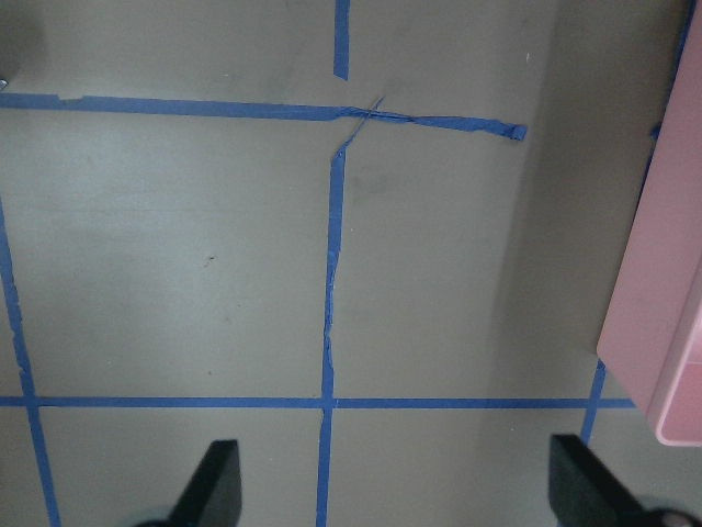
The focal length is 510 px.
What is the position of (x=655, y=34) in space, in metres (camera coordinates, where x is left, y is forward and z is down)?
(-0.208, 0.347, -0.158)

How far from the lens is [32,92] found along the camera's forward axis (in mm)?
336

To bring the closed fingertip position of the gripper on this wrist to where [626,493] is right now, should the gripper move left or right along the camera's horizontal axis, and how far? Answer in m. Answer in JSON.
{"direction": "right", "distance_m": 0.049}

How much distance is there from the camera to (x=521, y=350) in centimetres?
42.5

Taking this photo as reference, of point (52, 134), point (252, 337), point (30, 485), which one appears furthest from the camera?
point (30, 485)

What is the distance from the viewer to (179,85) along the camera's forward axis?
0.340 metres

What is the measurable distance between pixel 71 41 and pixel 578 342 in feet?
1.432

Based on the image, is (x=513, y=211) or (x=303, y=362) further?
(x=303, y=362)

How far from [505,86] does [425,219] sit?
0.107m

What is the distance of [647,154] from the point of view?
1.231 feet

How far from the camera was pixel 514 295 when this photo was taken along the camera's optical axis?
408mm

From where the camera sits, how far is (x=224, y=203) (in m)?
0.369

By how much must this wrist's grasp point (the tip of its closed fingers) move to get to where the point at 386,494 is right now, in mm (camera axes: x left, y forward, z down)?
(-19, 308, 153)

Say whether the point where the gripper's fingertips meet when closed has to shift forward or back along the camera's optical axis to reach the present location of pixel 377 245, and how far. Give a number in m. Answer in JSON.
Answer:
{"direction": "forward", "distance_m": 0.226}

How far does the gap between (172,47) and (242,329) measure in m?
0.208

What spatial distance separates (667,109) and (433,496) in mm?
376

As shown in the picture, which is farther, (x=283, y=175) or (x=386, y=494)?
(x=386, y=494)

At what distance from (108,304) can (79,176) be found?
0.099 m

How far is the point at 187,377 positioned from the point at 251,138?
20.0 cm

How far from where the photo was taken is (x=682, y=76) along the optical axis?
34.8 cm

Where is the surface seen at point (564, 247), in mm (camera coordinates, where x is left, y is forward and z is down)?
(-165, 396, -14)

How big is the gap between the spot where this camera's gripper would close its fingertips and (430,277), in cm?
24.7

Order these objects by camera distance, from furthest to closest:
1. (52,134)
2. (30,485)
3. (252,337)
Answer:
(30,485) → (252,337) → (52,134)

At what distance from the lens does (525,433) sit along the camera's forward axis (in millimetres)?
455

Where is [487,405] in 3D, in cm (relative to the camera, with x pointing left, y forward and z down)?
(-11.7, 44.2, 12.2)

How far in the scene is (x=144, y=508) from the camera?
458 mm

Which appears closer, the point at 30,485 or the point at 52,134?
the point at 52,134
